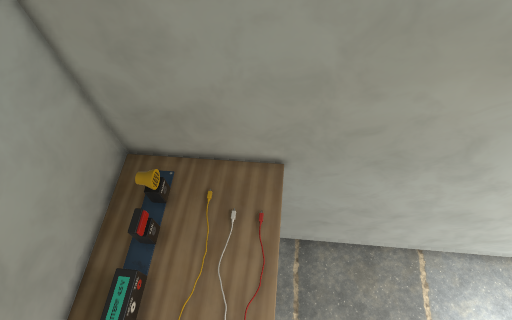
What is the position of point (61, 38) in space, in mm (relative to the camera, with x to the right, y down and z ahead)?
(-434, -271, 701)

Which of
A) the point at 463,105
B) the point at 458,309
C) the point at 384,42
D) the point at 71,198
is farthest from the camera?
the point at 458,309

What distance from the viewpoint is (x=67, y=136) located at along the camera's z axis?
80.1 cm

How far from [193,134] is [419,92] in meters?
0.630

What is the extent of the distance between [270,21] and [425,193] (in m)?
0.899

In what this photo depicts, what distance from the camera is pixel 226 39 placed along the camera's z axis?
0.659 metres

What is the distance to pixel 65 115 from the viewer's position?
2.588ft

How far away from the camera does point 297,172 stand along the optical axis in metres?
1.119

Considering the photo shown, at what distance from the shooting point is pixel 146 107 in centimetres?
88.4

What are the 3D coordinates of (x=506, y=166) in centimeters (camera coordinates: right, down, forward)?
(76.3, 2.0, 95.7)

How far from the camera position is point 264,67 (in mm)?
715

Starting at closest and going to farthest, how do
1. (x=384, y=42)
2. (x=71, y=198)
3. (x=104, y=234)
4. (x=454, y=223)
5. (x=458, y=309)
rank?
(x=384, y=42)
(x=71, y=198)
(x=104, y=234)
(x=454, y=223)
(x=458, y=309)

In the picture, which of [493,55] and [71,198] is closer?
[493,55]

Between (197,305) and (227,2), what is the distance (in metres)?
0.737

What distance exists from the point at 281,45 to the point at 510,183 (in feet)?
3.055

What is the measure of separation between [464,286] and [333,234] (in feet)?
2.349

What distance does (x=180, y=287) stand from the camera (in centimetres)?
86.7

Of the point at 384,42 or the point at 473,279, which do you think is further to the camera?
the point at 473,279

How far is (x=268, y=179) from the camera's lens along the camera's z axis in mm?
1028

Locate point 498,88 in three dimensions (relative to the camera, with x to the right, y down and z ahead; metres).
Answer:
(0.540, -0.159, 0.700)

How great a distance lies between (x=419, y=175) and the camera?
1.053m

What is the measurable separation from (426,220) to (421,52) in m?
0.967

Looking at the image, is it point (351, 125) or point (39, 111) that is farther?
point (351, 125)
